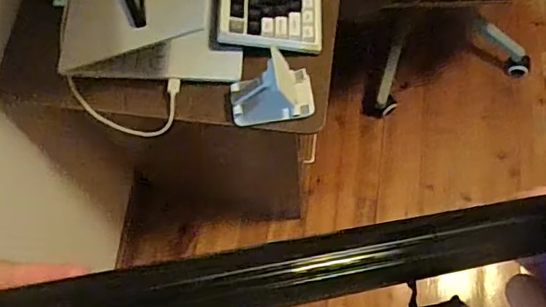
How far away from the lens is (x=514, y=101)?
56.86 inches

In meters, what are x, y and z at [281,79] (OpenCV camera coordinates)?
(0.011, -0.093, 0.681)

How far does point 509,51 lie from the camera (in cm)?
143.3

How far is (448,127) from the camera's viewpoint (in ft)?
4.761

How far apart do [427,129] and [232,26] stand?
0.865 meters

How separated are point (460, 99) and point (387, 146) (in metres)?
0.230

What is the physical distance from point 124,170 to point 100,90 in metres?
0.517

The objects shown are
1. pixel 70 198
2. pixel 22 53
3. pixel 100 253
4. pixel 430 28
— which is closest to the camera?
pixel 22 53

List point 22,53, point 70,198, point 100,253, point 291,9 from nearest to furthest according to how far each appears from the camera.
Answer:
point 291,9 < point 22,53 < point 70,198 < point 100,253

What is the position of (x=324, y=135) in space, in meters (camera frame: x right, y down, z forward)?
(0.137, -0.047, 1.439)

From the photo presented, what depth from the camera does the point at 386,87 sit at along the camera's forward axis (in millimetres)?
1410

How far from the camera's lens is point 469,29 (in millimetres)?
1417

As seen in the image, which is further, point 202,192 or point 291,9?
point 202,192

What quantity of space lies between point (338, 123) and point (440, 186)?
31.0 centimetres

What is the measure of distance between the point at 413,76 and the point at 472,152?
0.254 metres

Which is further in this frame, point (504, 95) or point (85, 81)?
point (504, 95)

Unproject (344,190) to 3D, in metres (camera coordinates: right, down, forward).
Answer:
(0.186, 0.096, 1.415)

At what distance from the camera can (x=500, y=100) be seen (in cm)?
144.6

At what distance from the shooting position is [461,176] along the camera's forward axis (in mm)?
1428

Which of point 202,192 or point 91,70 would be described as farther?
point 202,192

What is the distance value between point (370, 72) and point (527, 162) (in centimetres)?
47.5

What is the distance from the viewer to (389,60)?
1414 mm

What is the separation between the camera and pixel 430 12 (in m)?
1.386
